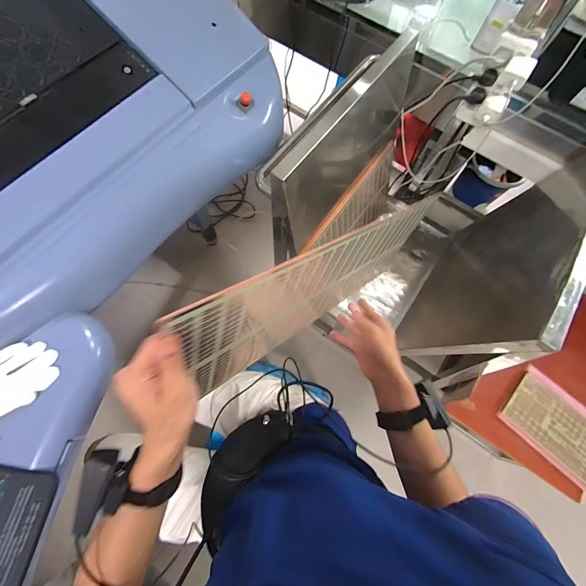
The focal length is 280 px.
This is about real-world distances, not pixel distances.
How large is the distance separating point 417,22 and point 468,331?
2.827 ft

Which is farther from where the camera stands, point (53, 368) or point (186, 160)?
point (186, 160)

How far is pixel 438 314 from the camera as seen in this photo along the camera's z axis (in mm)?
879

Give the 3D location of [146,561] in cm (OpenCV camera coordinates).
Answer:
(-16.9, 30.9, 32.4)

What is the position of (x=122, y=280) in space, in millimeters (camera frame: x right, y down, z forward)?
(-315, -24, 521)

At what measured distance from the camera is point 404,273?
100.1 cm

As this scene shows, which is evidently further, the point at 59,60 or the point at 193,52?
the point at 193,52

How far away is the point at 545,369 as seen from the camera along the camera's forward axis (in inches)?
39.04

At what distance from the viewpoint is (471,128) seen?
76.9 centimetres

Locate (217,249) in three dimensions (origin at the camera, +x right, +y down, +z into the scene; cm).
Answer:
(-35.9, -20.6, 134.0)

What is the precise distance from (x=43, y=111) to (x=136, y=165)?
0.453ft

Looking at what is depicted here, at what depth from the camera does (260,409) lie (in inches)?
23.21

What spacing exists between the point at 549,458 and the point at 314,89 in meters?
1.374

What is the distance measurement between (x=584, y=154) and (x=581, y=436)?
766 millimetres

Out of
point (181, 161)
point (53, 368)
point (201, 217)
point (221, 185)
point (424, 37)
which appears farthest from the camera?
point (201, 217)

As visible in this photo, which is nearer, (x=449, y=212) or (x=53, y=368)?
(x=53, y=368)

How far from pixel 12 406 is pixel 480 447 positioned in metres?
1.372

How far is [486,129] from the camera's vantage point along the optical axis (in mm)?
726

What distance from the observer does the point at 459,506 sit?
308 millimetres

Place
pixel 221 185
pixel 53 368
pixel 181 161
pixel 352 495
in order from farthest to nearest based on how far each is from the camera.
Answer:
pixel 221 185, pixel 181 161, pixel 53 368, pixel 352 495

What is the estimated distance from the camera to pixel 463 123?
784 mm

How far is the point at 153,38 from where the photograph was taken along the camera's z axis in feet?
1.605
